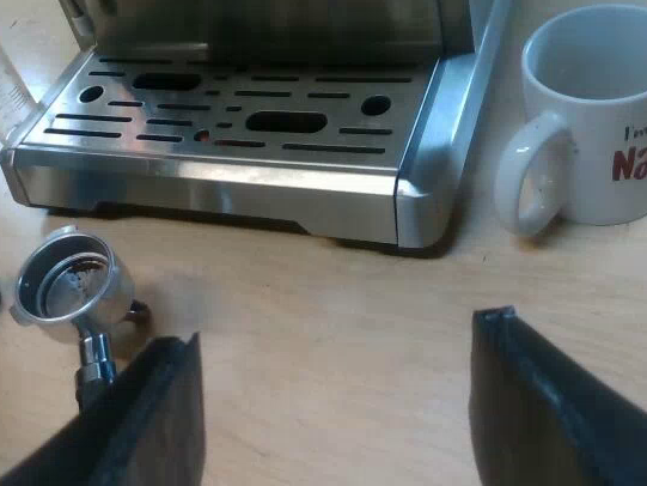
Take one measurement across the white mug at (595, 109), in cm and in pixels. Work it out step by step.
Actual size: about 12.2 cm
Endpoints: (578, 223), (611, 4)
Size in pixels = sqrt((611 - 578)^2 + (223 - 4)^2) = 221 px
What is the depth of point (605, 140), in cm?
37.0
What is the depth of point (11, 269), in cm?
52.2
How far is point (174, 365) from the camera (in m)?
0.105
